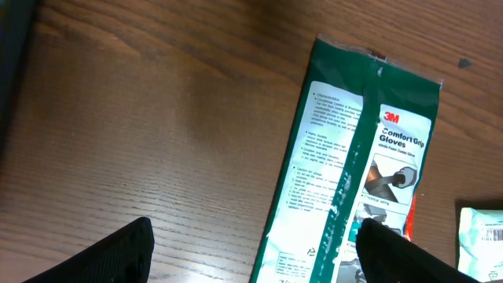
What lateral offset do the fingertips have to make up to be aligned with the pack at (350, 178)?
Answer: right: 8.9 cm
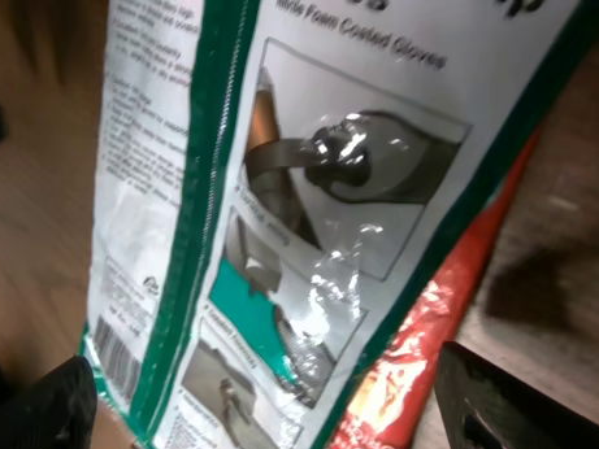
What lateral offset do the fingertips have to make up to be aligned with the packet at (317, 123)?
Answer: right: 1.4 cm
